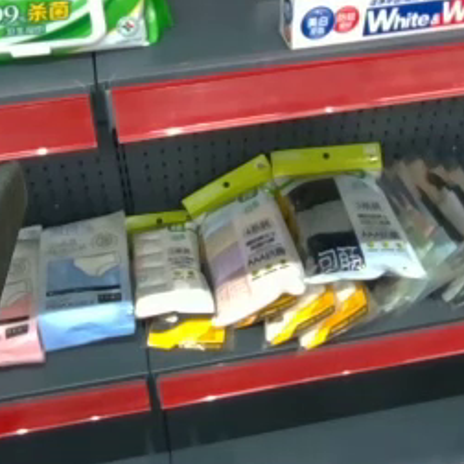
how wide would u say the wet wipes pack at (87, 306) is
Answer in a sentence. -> The wet wipes pack at (87, 306) measures 4.2 inches across.
